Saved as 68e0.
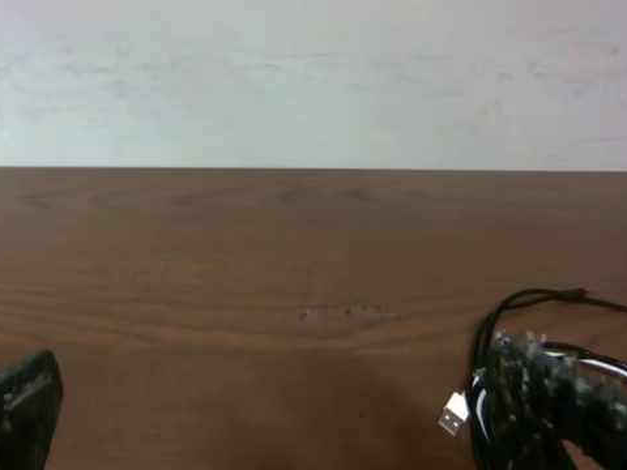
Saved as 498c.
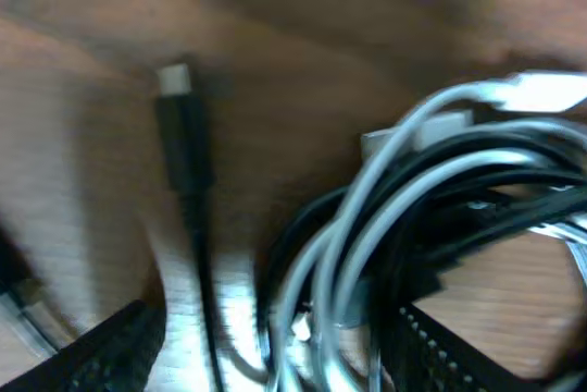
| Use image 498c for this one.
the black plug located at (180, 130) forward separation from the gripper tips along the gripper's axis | 0.8 centimetres |
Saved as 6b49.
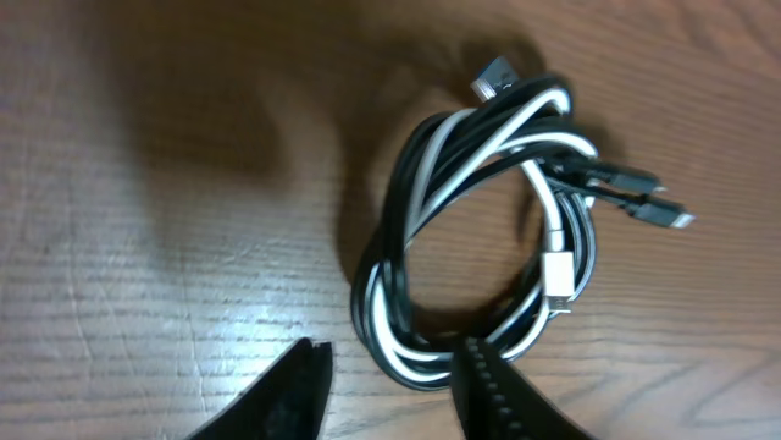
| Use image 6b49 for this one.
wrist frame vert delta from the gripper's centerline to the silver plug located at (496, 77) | up 5.7 centimetres |
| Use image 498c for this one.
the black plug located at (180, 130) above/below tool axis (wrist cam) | up 5.0 centimetres |
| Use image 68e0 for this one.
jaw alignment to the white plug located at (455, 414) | right 12.4 centimetres, down 14.8 centimetres |
